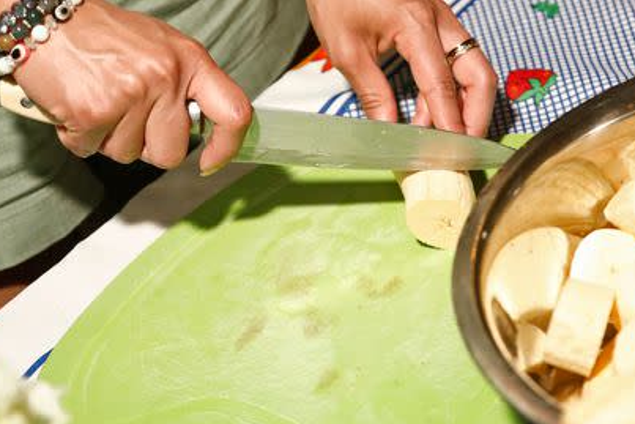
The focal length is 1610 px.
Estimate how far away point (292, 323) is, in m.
0.879
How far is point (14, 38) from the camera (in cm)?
85.3
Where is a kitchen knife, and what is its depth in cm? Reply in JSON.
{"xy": [311, 136], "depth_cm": 87.9}
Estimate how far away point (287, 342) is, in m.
0.869
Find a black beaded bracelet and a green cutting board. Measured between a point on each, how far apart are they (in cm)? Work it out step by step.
Black beaded bracelet: pixel (21, 13), depth ≈ 85.1 cm
Green cutting board: pixel (282, 352), depth ≈ 86.4 cm
Difference in the image plane ≈ 22.6 cm
Depth difference = 86.4 - 85.1 = 1.3 cm
Distance = √(difference in the image plane² + depth difference²) = √(22.6² + 1.3²) = 22.6 cm
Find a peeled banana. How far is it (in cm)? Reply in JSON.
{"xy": [437, 205], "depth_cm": 86.9}
